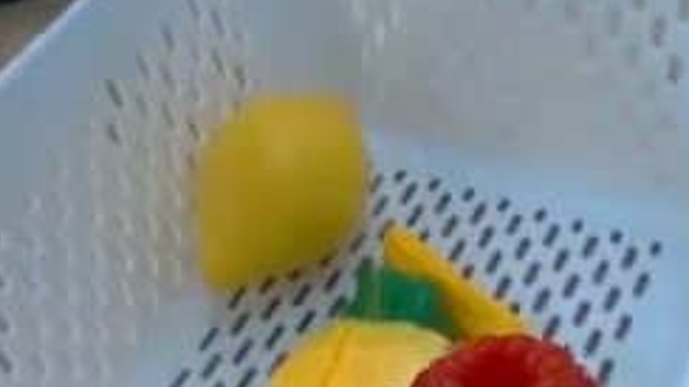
(1) What's the grasp width for the lemon at (283,162) (centimetres)? Answer in JSON.
Solution: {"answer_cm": 4.3}
(2) what is distance of the lemon at (283,162) to the camera
(Unit: centimetres) Answer in JSON.
Solution: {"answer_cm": 22.9}
